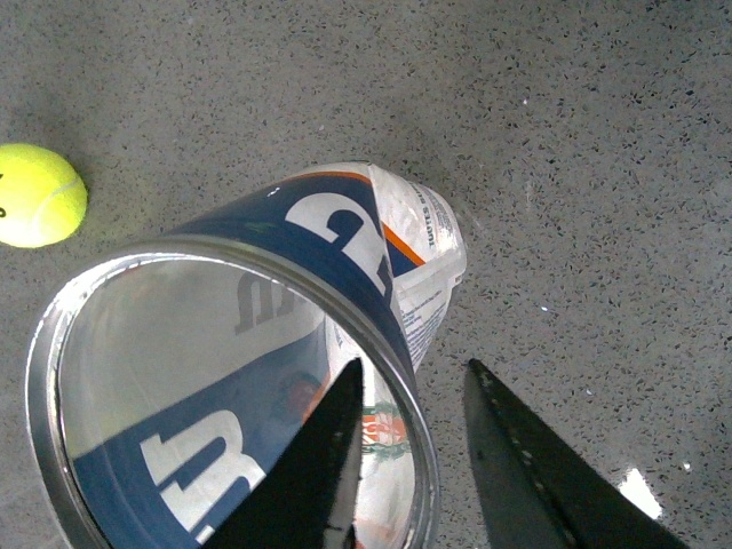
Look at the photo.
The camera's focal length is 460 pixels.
<question>Compared with the jaws, is the yellow ball on the left or the right?</question>
<answer>Left</answer>
<question>How far does the TCP still need to travel forward to reach the level of the yellow ball, in cm?</question>
<answer>20.5 cm</answer>
